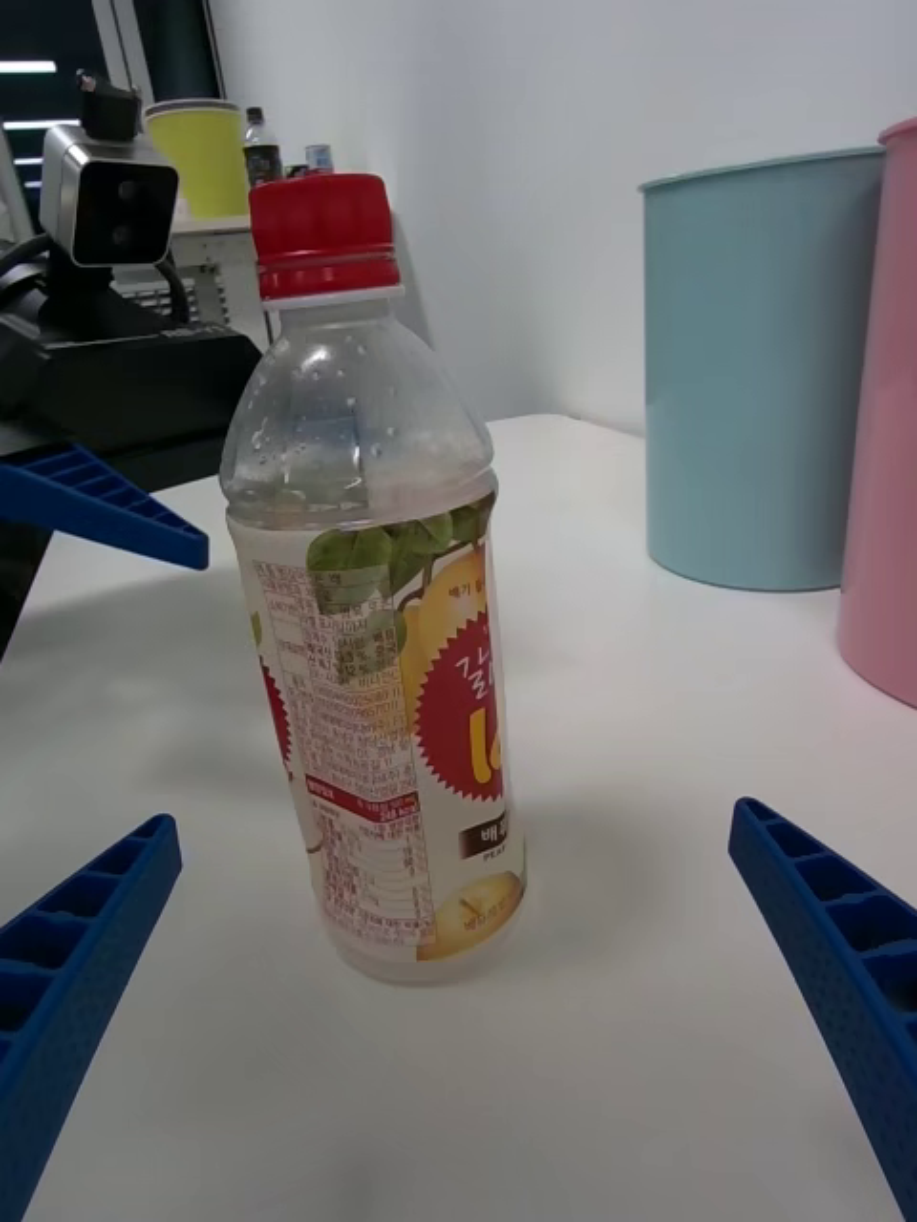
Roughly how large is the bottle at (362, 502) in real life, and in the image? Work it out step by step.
Real size ≈ 20.3 cm
Edges: (306, 177), (445, 976)
Apparent size = √((445 - 306)² + (976 - 177)²) = 811 px
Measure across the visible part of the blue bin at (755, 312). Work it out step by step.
Real size ≈ 21.5 cm
Edges: (762, 163), (769, 588)
Apparent size = √((769 - 762)² + (588 - 163)²) = 425 px
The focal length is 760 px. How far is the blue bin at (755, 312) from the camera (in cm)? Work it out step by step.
Distance = focal length × real size / apparent size = 760 × 21.5 / 425 = 38.4 cm
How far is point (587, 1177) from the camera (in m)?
0.166
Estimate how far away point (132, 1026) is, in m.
0.211
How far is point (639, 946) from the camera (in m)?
0.221
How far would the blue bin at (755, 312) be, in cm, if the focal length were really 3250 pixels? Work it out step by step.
Distance = focal length × real size / apparent size = 3250 × 21.5 / 425 = 164.4 cm
